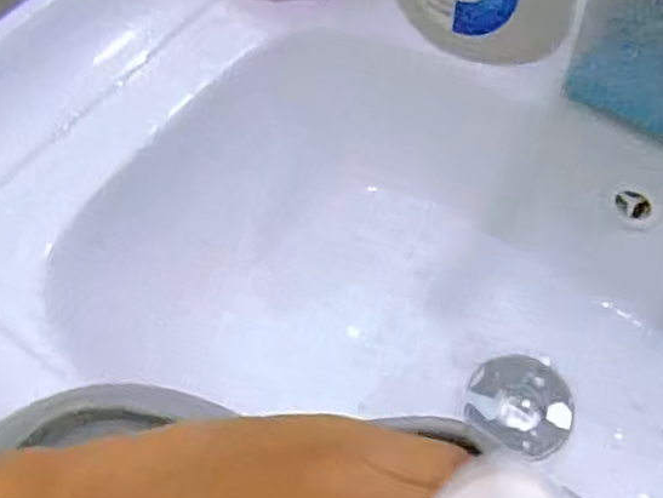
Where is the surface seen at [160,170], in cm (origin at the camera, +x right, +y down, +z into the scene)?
(-8.9, -4.1, 39.9)

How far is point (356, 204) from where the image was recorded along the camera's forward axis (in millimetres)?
453

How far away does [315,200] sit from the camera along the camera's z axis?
1.464 feet

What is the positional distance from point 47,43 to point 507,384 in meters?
0.312

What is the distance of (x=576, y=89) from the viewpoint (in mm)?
379

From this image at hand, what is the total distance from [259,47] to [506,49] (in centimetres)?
13.2

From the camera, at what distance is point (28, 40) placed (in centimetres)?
39.2

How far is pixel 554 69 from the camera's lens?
378mm

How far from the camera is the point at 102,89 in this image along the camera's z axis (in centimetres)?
39.5

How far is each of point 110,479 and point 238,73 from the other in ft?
0.825

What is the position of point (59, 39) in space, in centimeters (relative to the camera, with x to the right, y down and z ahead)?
(-14.1, -10.9, 39.9)

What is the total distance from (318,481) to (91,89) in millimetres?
263

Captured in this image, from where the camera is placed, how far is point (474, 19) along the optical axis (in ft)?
1.224

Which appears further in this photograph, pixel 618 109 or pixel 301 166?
pixel 301 166

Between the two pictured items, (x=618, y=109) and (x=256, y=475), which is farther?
(x=618, y=109)

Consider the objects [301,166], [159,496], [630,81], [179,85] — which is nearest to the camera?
[159,496]

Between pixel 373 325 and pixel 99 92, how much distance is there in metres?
0.200

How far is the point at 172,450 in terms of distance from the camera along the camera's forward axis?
0.747 feet

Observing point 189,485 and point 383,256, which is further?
point 383,256

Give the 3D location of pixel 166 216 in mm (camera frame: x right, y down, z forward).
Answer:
(-86, -17, 403)

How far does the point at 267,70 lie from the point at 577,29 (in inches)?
6.50

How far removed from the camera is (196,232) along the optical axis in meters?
0.414

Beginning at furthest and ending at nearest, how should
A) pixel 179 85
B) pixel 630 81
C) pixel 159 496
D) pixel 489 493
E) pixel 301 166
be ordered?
pixel 301 166
pixel 179 85
pixel 630 81
pixel 159 496
pixel 489 493
